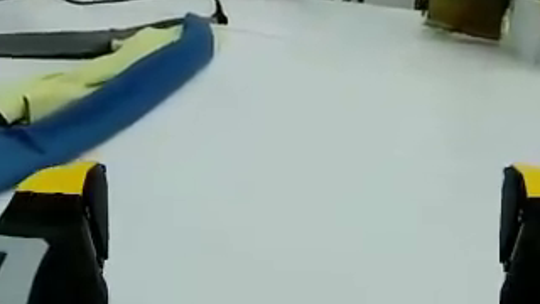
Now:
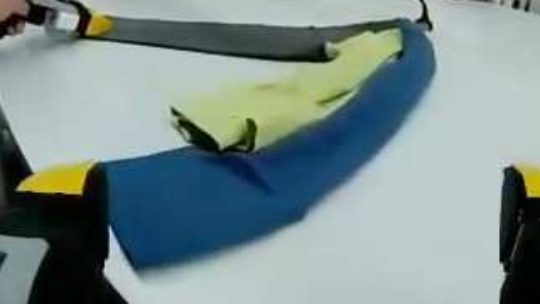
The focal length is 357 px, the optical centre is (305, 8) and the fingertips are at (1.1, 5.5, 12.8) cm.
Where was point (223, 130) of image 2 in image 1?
[8, 108]
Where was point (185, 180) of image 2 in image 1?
out of view
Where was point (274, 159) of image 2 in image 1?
[49, 129]
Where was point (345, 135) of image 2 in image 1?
[107, 109]
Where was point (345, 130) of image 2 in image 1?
[107, 105]
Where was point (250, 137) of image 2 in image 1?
[27, 112]
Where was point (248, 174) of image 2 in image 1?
[27, 140]
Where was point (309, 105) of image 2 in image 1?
[80, 88]
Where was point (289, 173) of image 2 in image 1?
[60, 138]
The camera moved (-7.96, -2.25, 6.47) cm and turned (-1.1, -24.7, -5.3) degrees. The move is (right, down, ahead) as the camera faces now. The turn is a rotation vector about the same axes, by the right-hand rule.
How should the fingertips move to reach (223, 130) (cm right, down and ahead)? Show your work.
In image 1: (8, 108)
Lens distortion: too large to triangulate
Depth ≈ 22.1 cm
Right of the camera ≈ -5.4 cm
Down from the camera ≈ 8.1 cm
Offset = (right, down, depth) - fingertips = (-5.4, 8.1, 22.1) - (1.1, 5.5, 12.8) = (-6.5, 2.6, 9.3) cm
Between the fingers? no
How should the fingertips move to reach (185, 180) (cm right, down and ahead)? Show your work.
In image 1: out of view, so can't triangulate
Depth ≈ 18.6 cm
Right of the camera ≈ -7.1 cm
Down from the camera ≈ 10.2 cm
Offset = (right, down, depth) - fingertips = (-7.1, 10.2, 18.6) - (1.1, 5.5, 12.8) = (-8.2, 4.7, 5.8) cm
Between the fingers? no
